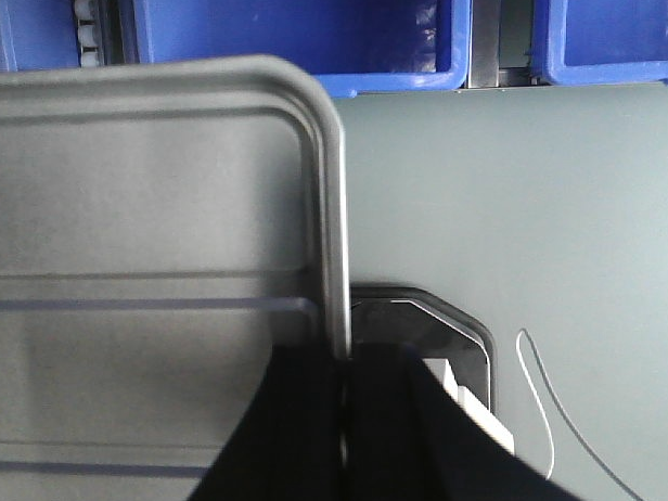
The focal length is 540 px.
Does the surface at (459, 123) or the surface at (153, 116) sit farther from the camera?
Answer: the surface at (459, 123)
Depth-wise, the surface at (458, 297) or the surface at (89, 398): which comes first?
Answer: the surface at (89, 398)
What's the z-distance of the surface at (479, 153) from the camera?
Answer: approximately 922 millimeters
